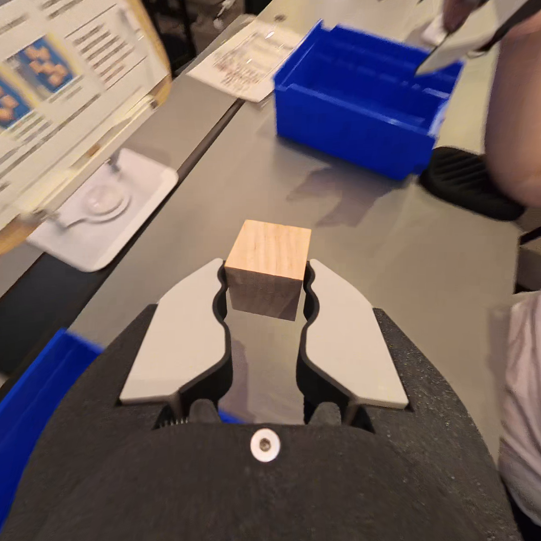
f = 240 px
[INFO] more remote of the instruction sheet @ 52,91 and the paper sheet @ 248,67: paper sheet
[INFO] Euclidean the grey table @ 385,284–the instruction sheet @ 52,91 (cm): 46.4
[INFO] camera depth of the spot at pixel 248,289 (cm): 12.7
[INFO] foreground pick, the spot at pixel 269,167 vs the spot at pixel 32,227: spot at pixel 32,227
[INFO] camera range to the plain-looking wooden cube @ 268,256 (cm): 12.2
